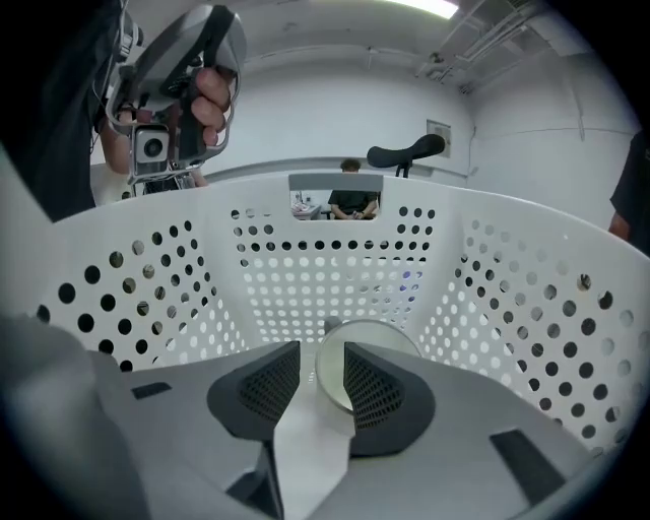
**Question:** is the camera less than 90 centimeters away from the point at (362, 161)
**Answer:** no

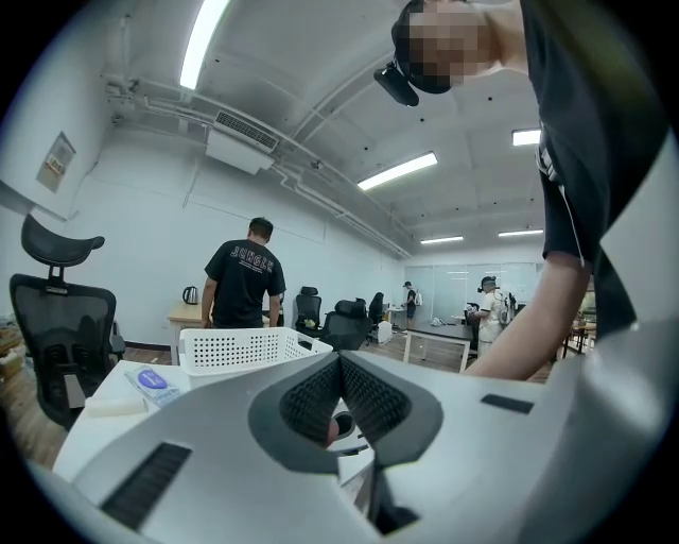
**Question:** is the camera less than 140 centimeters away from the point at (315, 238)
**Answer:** no

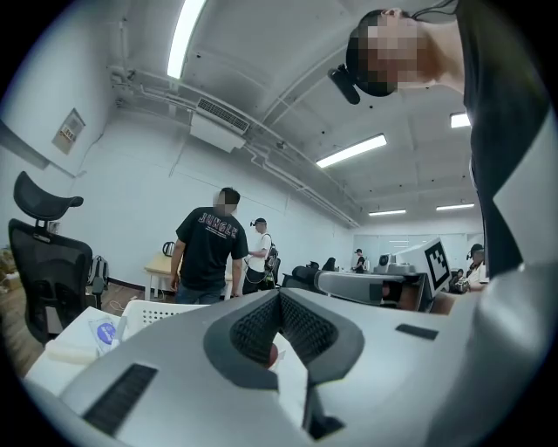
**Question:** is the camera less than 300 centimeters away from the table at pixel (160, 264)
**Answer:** yes

